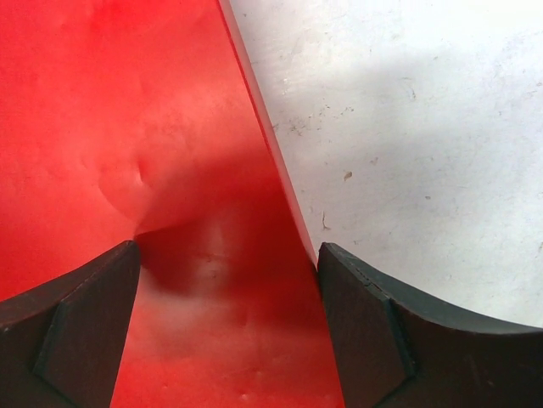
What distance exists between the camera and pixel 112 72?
12.6 cm

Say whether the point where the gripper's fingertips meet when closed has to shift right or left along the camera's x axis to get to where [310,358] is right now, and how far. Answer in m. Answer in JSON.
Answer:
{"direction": "right", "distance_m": 0.033}

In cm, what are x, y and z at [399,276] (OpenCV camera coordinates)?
(7.0, 4.0, 21.0)

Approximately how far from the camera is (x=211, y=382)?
0.511 ft

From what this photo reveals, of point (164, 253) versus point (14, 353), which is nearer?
point (14, 353)

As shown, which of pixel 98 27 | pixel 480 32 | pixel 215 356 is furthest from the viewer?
pixel 480 32

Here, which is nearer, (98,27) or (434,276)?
(98,27)

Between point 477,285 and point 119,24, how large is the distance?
0.212 m

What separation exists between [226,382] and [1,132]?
13.7 cm

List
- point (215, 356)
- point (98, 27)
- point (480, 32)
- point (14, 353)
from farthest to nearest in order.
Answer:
point (480, 32), point (215, 356), point (98, 27), point (14, 353)

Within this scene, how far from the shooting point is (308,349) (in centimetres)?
14.8

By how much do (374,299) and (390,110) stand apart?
12.5cm

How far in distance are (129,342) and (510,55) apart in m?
0.218

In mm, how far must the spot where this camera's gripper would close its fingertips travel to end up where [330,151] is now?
82

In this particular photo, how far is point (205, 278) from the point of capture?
143 millimetres

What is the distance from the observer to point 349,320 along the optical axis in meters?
0.114

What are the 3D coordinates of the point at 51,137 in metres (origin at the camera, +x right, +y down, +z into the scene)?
(-0.084, -0.025, 0.132)

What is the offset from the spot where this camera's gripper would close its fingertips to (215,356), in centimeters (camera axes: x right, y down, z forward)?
(-0.6, 4.6, 0.4)

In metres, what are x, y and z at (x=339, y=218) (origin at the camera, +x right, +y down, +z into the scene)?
(0.036, 0.008, 0.204)

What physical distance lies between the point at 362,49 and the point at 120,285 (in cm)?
15.5

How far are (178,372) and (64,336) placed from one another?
0.288 ft

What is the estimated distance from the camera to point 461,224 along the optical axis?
0.202 metres

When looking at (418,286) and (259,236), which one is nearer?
(259,236)

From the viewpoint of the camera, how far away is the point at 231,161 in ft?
0.435

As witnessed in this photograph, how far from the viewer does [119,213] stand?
138mm

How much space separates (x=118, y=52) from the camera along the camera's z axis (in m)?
0.124

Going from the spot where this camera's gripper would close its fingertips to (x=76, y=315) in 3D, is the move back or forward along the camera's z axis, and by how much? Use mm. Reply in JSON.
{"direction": "back", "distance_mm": 63}
